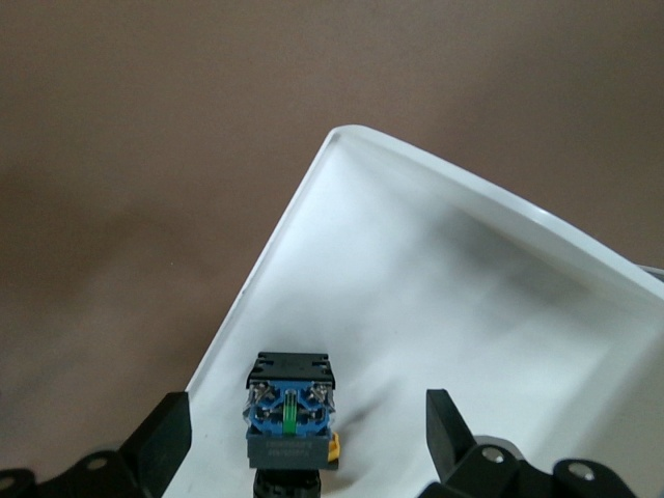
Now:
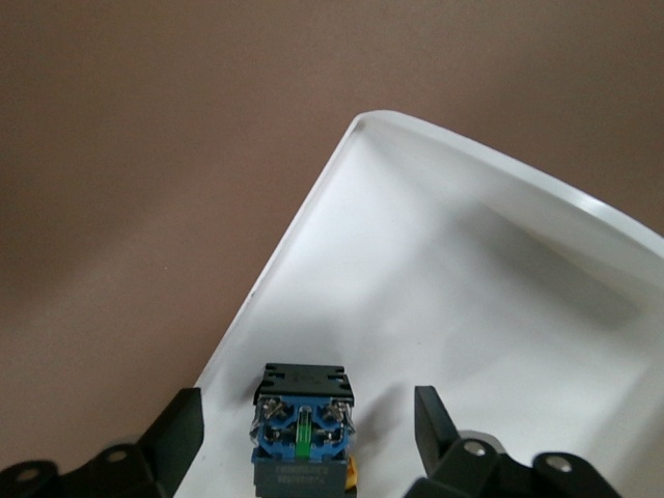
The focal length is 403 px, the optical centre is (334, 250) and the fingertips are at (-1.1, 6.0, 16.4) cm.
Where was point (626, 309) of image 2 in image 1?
[589, 299]
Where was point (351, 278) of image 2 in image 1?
[334, 276]
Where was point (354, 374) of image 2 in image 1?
[336, 360]
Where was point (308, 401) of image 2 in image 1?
[293, 385]
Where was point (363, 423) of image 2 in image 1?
[346, 405]
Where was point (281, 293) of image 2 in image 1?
[270, 289]
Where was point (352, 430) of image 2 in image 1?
[332, 409]
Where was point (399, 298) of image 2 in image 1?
[378, 293]
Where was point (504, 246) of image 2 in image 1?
[477, 246]
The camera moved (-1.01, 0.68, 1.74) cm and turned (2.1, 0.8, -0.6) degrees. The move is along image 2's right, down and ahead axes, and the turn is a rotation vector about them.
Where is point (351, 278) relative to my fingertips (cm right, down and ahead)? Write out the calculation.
Match in image 1: (334, 276)
Lens distortion: small
Corrected for the turn = (334, 276) rotated by (-2.1, -0.8, 0.6) degrees = (328, 291)
Shift in x = 328 - 351 = -23 px
Pixels from centre = 328 - 334 = -6 px
Depth = (focal length * move right - pixels from centre * move ahead) / shift = (403 * (-1.01) - (-6) * 1.74) / (-23) = (-407.03 - (-10.44)) / (-23) = -396.59 / (-23) = 17.2 cm
Right of the camera = (x - centre x) * depth / focal length = (351 - 334) * 17.2 / 403 = 0.7 cm
Down from the camera = (y - centre y) * depth / focal length = (278 - 250) * 17.2 / 403 = 1.2 cm
From the fingertips = (right, down, depth) - fingertips = (0.7, 1.2, 17.2) - (-1.1, 6.0, 16.4) = (1.8, -4.8, 0.8) cm
Between the fingers? no
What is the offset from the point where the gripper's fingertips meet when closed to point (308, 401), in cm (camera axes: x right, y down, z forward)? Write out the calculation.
Match in image 1: (293, 385)
Lens distortion: small
Corrected for the turn = (293, 385) rotated by (-2.1, -0.8, 0.6) degrees = (285, 401)
Shift in x = 285 - 308 = -23 px
Pixels from centre = 285 - 334 = -49 px
Depth = (focal length * move right - pixels from centre * move ahead) / shift = (403 * (-1.01) - (-49) * 1.74) / (-23) = (-407.03 - (-85.26)) / (-23) = -321.77 / (-23) = 14.0 cm
Right of the camera = (x - centre x) * depth / focal length = (308 - 334) * 14.0 / 403 = -0.9 cm
Down from the camera = (y - centre y) * depth / focal length = (401 - 250) * 14.0 / 403 = 5.2 cm
From the fingertips = (right, down, depth) - fingertips = (-0.9, 5.2, 14.0) - (-1.1, 6.0, 16.4) = (0.2, -0.8, -2.4) cm
Between the fingers? yes
